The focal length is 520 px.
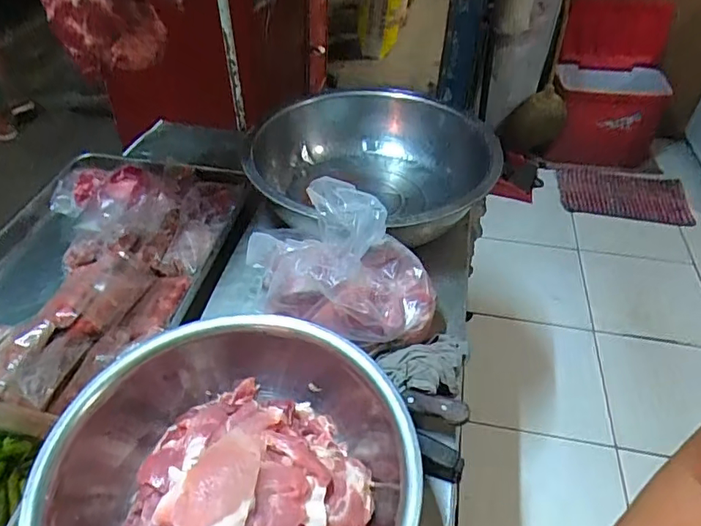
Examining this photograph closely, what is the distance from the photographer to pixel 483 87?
190.3 centimetres

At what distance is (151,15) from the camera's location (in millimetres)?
735

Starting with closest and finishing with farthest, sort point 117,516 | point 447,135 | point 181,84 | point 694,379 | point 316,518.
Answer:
point 316,518 → point 117,516 → point 447,135 → point 181,84 → point 694,379

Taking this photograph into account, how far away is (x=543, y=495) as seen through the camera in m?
1.284

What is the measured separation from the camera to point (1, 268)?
2.765 ft

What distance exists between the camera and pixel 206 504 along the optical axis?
473mm

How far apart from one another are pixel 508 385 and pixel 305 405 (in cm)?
110.1

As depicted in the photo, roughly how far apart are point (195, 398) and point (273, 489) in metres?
0.229

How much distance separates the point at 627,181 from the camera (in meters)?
2.155

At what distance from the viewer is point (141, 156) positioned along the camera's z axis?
1.128 m

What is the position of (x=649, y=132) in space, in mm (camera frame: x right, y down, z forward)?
(1357, -591, 2391)

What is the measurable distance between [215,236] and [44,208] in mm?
337

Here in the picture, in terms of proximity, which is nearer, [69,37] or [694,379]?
[69,37]

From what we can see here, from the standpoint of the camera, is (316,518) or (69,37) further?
(69,37)

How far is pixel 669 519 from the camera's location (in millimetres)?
327

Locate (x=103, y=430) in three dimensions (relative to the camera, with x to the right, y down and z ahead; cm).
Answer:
(-32.7, 22.2, 67.9)

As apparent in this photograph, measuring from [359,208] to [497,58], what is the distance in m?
1.450

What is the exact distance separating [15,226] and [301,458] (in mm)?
698

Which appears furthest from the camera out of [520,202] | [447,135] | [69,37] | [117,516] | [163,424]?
[520,202]

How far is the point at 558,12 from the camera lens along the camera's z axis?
2.004 metres

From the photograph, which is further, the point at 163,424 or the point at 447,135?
the point at 447,135

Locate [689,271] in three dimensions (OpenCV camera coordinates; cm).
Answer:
(117.9, 3.0, 183.4)

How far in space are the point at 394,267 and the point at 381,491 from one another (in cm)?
29.0
